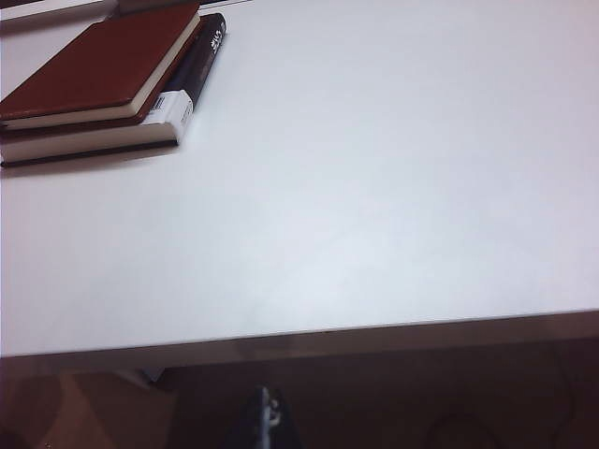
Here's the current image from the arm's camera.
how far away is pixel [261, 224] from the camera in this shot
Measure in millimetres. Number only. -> 281
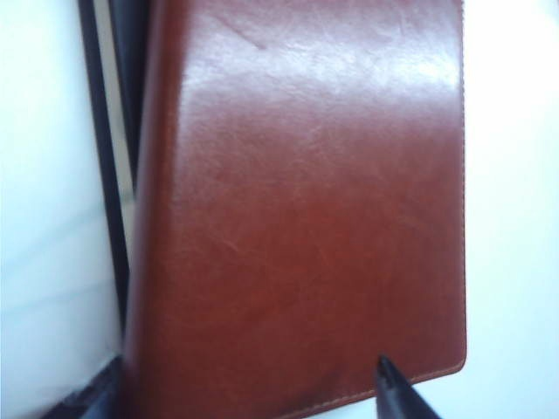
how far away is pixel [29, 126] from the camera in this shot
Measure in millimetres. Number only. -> 111
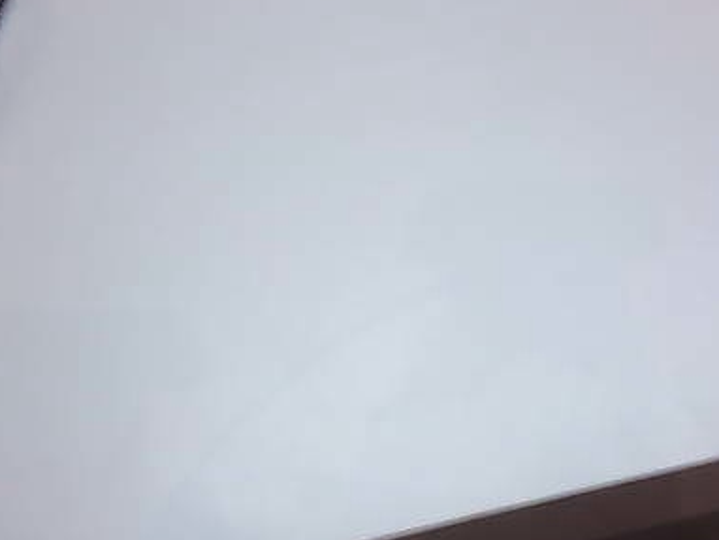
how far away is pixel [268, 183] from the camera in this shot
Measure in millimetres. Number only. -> 342
